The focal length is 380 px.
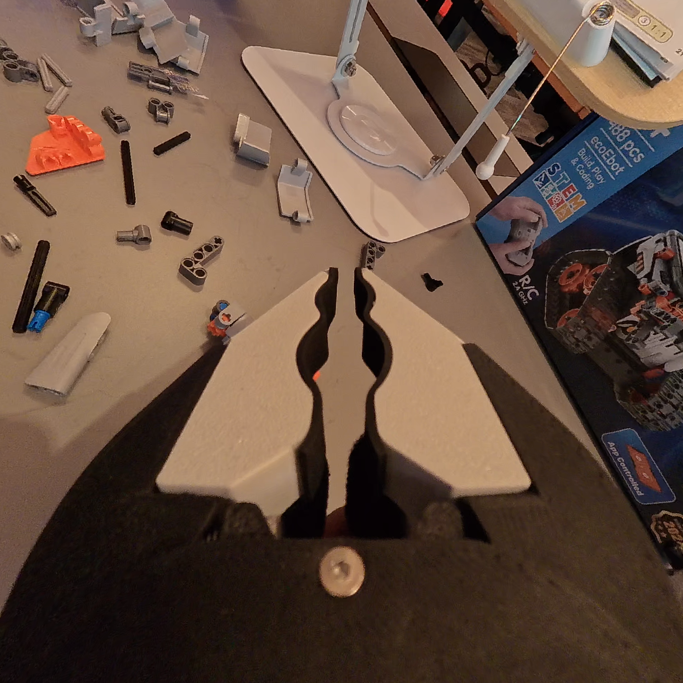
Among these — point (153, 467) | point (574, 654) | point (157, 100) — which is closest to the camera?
point (574, 654)

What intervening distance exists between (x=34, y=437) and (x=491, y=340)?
0.963ft

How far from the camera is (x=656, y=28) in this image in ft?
0.596

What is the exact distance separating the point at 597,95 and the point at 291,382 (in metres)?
0.244

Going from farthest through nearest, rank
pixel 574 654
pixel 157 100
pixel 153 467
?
pixel 157 100, pixel 153 467, pixel 574 654

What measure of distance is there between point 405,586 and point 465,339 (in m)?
0.265

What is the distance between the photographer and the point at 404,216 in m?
0.324

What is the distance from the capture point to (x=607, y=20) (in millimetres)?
178

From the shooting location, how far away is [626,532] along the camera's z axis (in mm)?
60

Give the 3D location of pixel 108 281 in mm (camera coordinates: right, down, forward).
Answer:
(-116, -31, 190)

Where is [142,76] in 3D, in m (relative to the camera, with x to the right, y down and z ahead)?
(-0.136, -0.183, 0.247)

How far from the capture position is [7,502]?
14.4 centimetres

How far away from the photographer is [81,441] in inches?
6.30

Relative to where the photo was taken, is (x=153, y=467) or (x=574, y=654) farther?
(x=153, y=467)

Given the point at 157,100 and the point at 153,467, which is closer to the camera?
the point at 153,467

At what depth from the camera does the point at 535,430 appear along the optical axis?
7.5 centimetres

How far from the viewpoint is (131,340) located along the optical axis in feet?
0.604

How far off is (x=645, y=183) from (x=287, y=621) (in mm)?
342

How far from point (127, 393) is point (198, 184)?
141mm

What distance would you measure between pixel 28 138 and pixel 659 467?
1.490ft

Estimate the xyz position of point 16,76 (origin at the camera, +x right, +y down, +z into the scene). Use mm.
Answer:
(-183, -150, 205)

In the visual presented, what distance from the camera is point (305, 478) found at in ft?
0.249
